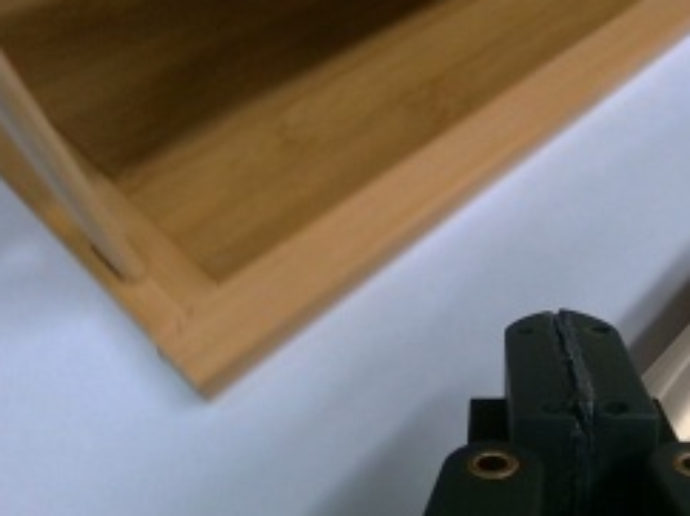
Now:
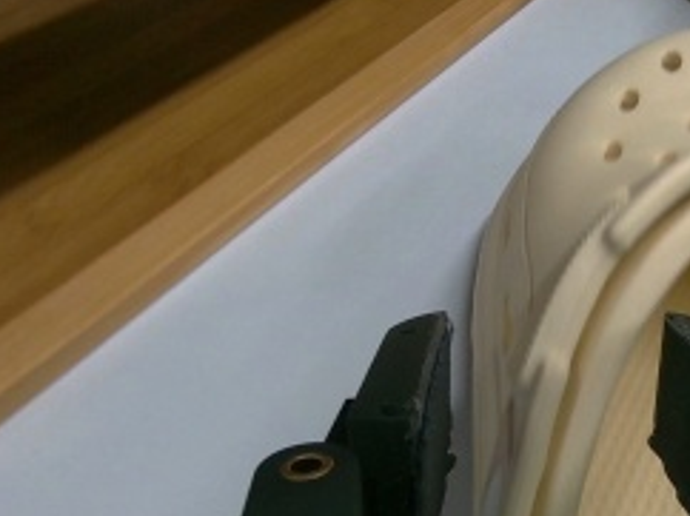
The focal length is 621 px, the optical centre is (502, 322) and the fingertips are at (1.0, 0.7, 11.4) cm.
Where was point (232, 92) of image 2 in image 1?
[484, 18]
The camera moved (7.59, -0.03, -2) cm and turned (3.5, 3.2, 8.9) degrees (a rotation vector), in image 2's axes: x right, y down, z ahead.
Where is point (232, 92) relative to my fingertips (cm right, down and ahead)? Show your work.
Same point in image 1: (484, 18)
Lens distortion: small
Corrected for the turn = (484, 18) rotated by (-3.5, -3.2, -8.9) degrees = (407, 71)
Disparity in x = 407 − 232 = 175 px
Pixels from centre = 407 − 502 = -95 px
Depth = (focal length × move right − pixels from centre × move ahead) / disparity = (621 × 7.59 − (-95) × (-2)) / 175 = (4713.39 − 190) / 175 = 4523.39 / 175 = 25.8 cm
Right of the camera = (x − centre x) × depth / focal length = (232 − 502) × 25.8 / 621 = -11.2 cm
Down from the camera = (y − centre y) × depth / focal length = (92 − 322) × 25.8 / 621 = -9.6 cm
From the fingertips = (right, down, depth) − fingertips = (-11.2, -9.6, 25.8) − (1.0, 0.7, 11.4) = (-12.2, -10.3, 14.4) cm
Is that point where the fingertips would close? no
